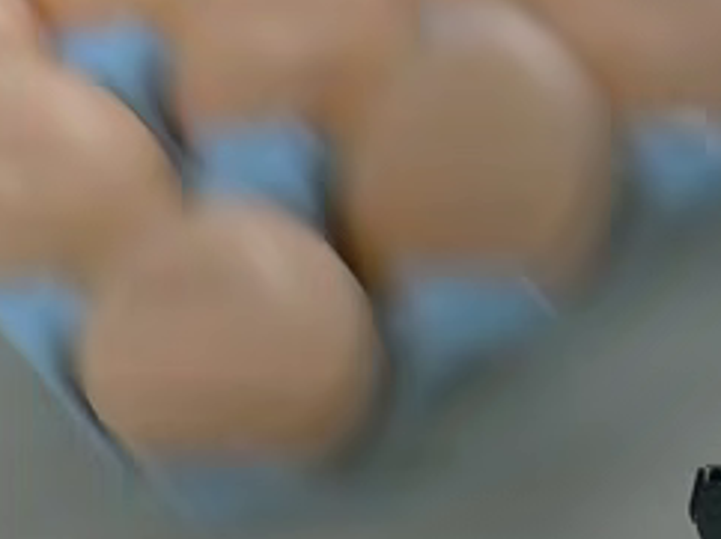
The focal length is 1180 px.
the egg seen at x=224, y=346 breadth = 39mm.
